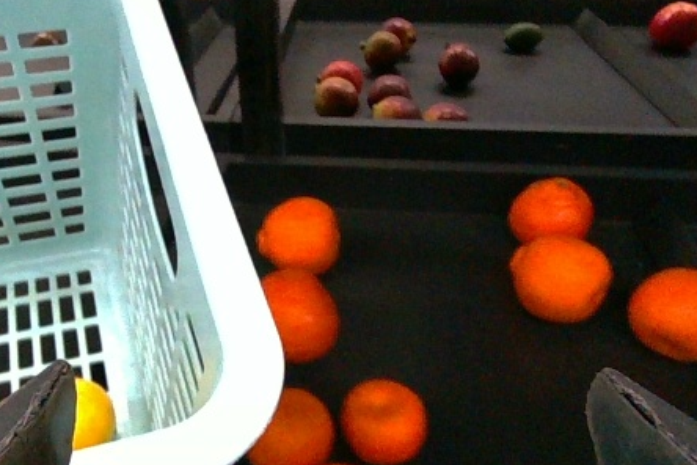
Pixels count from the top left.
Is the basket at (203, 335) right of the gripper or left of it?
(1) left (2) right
1
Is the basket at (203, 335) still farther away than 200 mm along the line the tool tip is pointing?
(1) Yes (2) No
2
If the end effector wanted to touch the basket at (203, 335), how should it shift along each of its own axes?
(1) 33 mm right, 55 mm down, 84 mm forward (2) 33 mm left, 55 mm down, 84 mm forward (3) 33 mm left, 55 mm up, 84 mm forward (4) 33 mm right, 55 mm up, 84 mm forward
2
